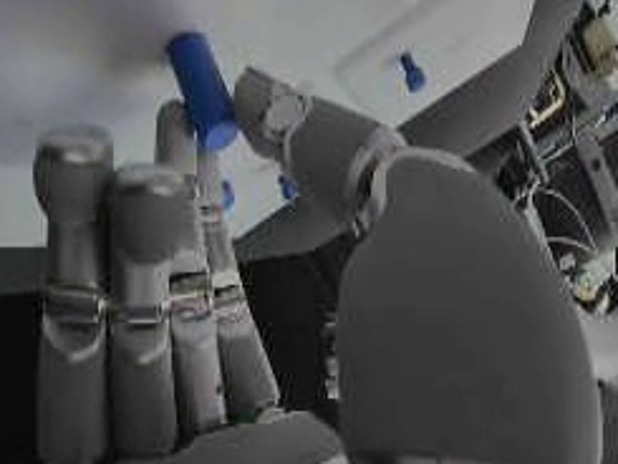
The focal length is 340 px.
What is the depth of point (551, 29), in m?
0.28
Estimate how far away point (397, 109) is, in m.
0.30
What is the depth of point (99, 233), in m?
0.08
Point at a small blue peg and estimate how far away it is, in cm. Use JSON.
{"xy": [200, 89], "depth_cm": 11.6}
